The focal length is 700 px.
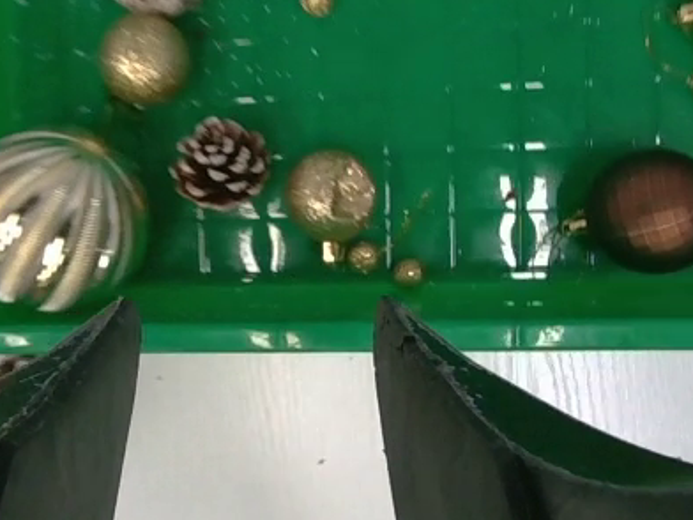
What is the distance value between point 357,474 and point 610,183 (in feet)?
0.54

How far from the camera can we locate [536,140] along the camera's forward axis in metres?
0.30

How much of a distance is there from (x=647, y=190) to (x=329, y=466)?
177 millimetres

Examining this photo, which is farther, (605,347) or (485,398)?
(605,347)

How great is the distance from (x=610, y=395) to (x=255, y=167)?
0.18 m

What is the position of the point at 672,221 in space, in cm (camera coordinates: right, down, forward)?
(11.6, -1.4, 25.9)

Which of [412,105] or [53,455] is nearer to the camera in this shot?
[53,455]

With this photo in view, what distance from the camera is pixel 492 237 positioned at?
0.991ft

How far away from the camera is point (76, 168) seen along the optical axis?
243 mm

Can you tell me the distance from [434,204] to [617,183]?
72 mm

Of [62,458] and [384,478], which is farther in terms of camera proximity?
[384,478]

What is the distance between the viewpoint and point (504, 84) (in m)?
0.29

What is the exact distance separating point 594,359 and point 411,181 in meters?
0.11

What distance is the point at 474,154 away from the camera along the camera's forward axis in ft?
0.98

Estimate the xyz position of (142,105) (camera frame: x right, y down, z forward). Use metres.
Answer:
(-0.091, -0.069, 0.300)

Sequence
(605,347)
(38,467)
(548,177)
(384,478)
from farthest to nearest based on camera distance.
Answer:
1. (384,478)
2. (548,177)
3. (605,347)
4. (38,467)

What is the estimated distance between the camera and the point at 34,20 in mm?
297

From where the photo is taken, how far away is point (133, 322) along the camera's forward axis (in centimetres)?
13.4

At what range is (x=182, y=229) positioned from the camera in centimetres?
30.6

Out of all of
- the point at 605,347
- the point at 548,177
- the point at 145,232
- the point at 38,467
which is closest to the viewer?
the point at 38,467

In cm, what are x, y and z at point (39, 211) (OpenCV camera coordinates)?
(-10.9, -1.7, 23.7)

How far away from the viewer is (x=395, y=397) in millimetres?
125

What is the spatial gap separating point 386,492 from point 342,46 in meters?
0.20
